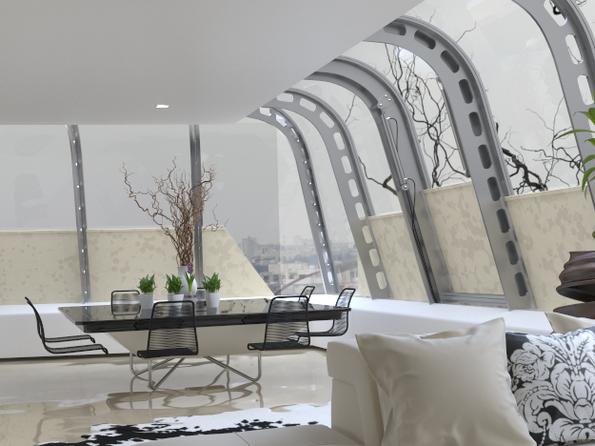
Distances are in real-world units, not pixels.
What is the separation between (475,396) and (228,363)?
7068 mm

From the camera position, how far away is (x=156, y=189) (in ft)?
38.4

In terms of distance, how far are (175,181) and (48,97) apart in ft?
10.7

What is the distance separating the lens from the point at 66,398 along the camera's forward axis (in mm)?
7966

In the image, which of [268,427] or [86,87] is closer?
[268,427]

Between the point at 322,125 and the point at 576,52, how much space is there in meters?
4.48

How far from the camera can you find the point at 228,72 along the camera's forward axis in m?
7.61

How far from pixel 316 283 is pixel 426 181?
3.87 metres

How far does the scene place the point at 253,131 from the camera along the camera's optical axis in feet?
37.8

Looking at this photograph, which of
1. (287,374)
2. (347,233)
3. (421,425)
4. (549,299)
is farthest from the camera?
(347,233)

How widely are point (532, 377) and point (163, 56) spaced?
473cm

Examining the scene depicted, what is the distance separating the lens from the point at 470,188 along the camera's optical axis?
25.7ft

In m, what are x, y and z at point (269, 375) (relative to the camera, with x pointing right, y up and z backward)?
(-0.29, -1.64, -9.11)

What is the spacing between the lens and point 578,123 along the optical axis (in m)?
5.85

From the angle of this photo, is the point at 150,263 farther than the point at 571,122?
Yes

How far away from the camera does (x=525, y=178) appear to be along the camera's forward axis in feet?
23.3

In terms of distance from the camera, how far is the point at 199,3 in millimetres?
5592

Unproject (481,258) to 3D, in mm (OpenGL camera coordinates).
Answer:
(1776, -345, -8049)

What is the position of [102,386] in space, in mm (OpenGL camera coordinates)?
(-1972, -1659, -8705)

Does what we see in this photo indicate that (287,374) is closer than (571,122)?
No

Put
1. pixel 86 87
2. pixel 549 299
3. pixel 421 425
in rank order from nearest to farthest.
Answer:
pixel 421 425, pixel 549 299, pixel 86 87

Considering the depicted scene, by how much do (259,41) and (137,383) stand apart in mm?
4028

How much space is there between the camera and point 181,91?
8423 millimetres
